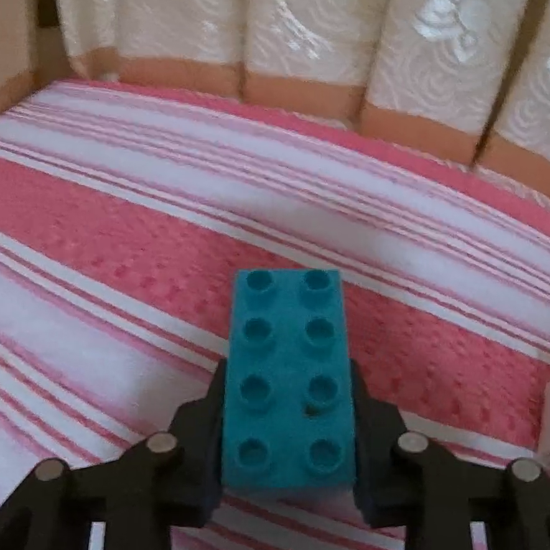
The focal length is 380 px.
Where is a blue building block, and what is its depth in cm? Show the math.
Position in the image: (289, 399)
Edge pixels: (226, 380), (350, 380)
Size in pixels = 350 - 226 = 124 px
Physical size: about 3.1 cm
Distance from the camera = focal length * physical size / size in pixels = 380 * 3.1 / 124 = 9.5 cm
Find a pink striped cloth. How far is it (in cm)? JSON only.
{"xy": [37, 303], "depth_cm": 14.0}
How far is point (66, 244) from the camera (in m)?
0.164
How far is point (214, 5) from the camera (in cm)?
22.5
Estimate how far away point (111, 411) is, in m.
0.118
